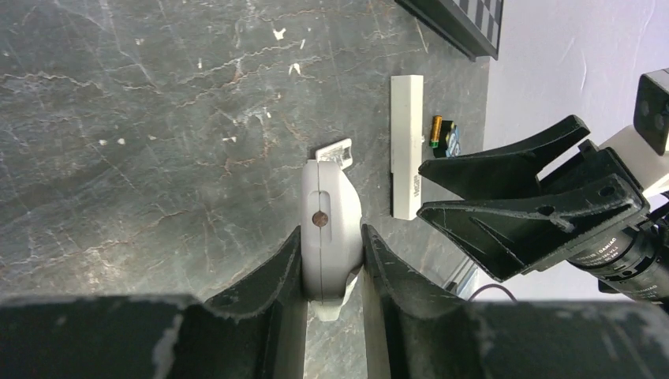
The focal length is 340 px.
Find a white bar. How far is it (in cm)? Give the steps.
Pixel: (405, 84)
Opposite edges: (406, 76), (406, 219)
Apparent size = 219 − 76 = 143 px
Real size ≈ 14.9 cm
Distance from the camera = focal length × real size / apparent size = 340 × 14.9 / 143 = 35.4 cm
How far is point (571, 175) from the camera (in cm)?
24.1
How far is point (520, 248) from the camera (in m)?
0.235
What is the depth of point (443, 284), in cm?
60.9
